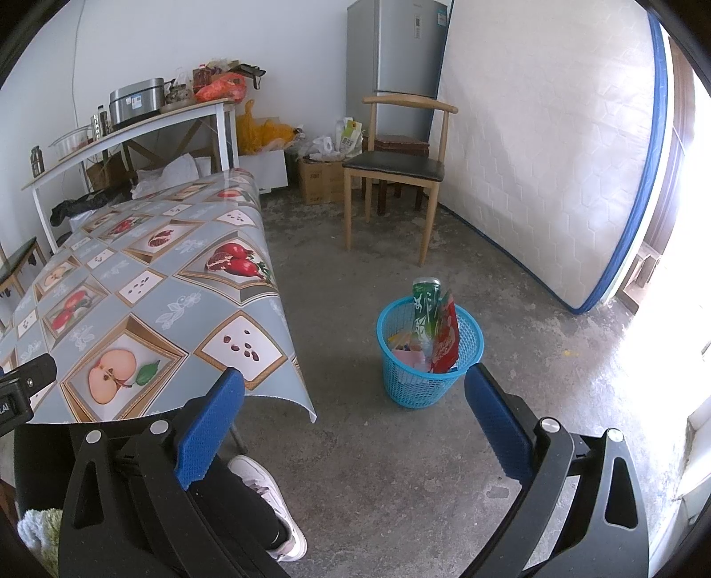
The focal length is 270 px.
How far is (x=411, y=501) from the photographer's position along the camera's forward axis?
1.579ft

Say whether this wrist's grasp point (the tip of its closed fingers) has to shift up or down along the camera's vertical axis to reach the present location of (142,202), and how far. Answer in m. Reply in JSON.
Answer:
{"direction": "up", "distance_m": 0.304}

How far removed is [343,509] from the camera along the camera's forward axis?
1.544ft

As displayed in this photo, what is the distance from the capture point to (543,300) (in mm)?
1025

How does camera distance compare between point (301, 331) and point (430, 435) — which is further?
point (301, 331)

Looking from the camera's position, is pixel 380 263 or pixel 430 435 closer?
pixel 430 435

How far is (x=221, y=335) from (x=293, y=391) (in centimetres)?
8.0

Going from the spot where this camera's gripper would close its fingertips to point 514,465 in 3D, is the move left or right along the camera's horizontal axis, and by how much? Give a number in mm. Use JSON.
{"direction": "right", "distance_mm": 50}

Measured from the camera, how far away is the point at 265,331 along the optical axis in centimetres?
24.9

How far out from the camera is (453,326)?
56.5cm

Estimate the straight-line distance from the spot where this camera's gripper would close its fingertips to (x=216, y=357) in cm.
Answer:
13.5

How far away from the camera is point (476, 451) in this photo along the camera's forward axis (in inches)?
22.26

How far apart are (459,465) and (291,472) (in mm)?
409

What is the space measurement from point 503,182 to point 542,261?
0.469 meters

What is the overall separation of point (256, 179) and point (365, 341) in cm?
148.9

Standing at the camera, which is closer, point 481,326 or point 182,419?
point 182,419

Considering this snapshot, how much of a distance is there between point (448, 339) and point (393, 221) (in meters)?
1.089

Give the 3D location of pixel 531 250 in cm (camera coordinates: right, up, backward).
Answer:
(89.5, 21.6, -114.0)

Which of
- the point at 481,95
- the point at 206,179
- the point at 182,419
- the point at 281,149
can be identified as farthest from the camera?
the point at 281,149

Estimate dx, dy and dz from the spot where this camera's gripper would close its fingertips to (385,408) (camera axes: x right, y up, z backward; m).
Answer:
(0.089, -0.267, -0.551)

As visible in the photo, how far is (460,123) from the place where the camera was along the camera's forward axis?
1.367 m

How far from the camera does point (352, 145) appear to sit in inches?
67.49

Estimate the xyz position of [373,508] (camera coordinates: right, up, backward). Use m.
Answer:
(0.048, -0.478, -0.473)

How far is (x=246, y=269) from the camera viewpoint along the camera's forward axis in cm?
31.6

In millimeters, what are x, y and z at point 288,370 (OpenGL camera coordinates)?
(-56, -67, -230)

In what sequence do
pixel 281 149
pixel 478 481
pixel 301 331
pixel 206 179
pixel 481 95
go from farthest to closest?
pixel 281 149, pixel 481 95, pixel 301 331, pixel 206 179, pixel 478 481

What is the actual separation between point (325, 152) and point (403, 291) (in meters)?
1.097
